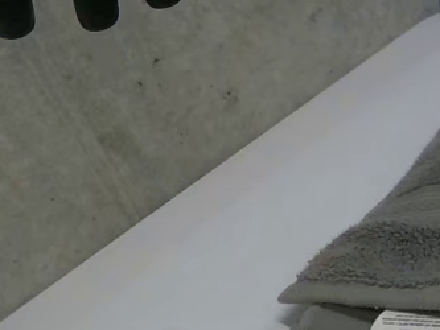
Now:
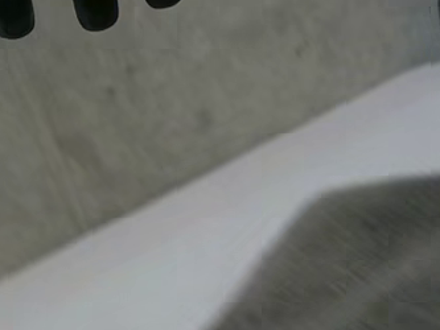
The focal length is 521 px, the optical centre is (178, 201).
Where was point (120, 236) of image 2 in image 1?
[170, 220]
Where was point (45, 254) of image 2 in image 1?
[102, 245]
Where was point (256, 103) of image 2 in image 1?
[279, 74]
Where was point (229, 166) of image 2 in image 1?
[261, 139]
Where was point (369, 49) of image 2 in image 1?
[382, 4]
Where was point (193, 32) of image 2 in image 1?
[210, 15]
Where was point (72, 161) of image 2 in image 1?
[114, 155]
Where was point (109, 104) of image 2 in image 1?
[140, 97]
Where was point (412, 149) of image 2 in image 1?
[439, 100]
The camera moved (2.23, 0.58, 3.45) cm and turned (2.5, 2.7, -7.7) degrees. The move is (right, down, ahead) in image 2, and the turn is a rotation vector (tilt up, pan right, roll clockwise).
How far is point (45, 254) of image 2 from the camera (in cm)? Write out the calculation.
Same point in image 1: (102, 245)
Lens distortion: small
With the camera's turn undone = (102, 245) rotated by (-2.5, -2.7, 7.7) degrees = (70, 256)
Parallax in x = 70 - 45 = 25 px
Pixels from centre = 70 - 178 = -108 px
Depth = (focal length * move right - pixels from centre * move ahead) / parallax = (521 * 2.23 - (-108) * 3.45) / 25 = (1161.83 - (-372.6)) / 25 = 1534.43 / 25 = 61.4 cm
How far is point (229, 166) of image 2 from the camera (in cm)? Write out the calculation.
Same point in image 1: (261, 139)
Lens distortion: small
With the camera's turn undone = (261, 139) rotated by (-2.5, -2.7, 7.7) degrees = (242, 172)
Parallax in x = 242 - 229 = 13 px
Pixels from centre = 242 - 178 = 64 px
Depth = (focal length * move right - pixels from centre * move ahead) / parallax = (521 * 2.23 - 64 * 3.45) / 13 = (1161.83 - 220.8) / 13 = 941.03 / 13 = 72.4 cm
